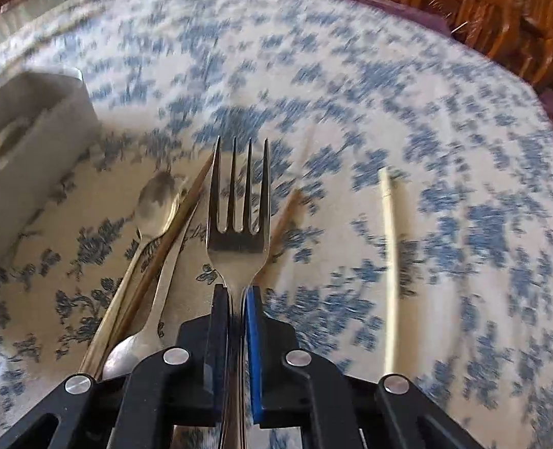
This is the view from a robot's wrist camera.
Input: Taking depth into account, what's the distance between pixel (138,127) and pixel (372,228)?
Output: about 8.0 inches
Input: When you look at this picture and think about how far things are from the camera, which would you say is nearer, pixel (362,413) or pixel (383,299)?
Output: pixel (362,413)
Input: Estimate the camera's range to pixel (486,111).
Output: about 12.9 inches
